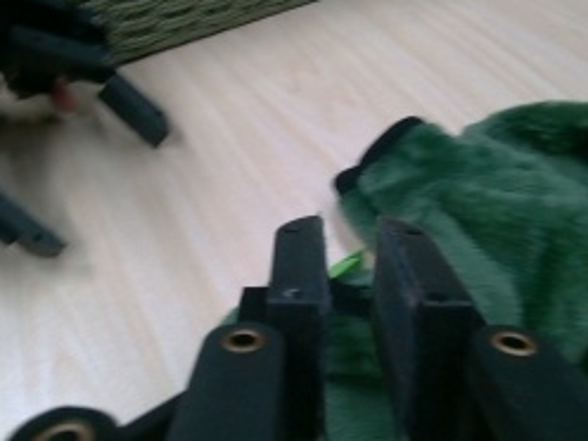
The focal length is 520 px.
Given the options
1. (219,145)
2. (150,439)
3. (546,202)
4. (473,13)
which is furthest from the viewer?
(473,13)

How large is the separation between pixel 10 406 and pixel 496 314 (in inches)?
7.28

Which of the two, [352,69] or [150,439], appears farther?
[352,69]

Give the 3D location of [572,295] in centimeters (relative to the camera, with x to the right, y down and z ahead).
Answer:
(9.3, 2.5, 17.1)

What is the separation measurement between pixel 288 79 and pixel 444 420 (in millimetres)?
268

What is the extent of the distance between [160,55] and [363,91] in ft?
0.457

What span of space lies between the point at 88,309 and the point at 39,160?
110 mm

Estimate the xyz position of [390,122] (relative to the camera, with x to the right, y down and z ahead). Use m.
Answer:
(0.054, -0.055, 0.287)

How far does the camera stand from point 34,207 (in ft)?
0.872

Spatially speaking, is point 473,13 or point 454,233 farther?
point 473,13

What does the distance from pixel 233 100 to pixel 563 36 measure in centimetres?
21.7

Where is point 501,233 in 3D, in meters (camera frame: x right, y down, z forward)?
(0.074, 0.005, 0.184)

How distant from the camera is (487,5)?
14.14 inches

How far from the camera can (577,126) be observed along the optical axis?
239 mm

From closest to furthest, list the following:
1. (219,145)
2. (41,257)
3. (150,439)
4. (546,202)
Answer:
(150,439) → (546,202) → (41,257) → (219,145)

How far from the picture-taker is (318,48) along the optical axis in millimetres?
337

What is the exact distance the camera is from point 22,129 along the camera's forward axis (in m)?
0.306

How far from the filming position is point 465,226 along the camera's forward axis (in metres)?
0.193

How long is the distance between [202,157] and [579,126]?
0.613 ft

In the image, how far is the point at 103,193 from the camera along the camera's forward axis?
0.879ft

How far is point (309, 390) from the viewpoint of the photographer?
7.5 cm

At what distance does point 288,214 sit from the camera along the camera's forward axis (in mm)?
251

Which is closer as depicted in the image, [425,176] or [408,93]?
[425,176]
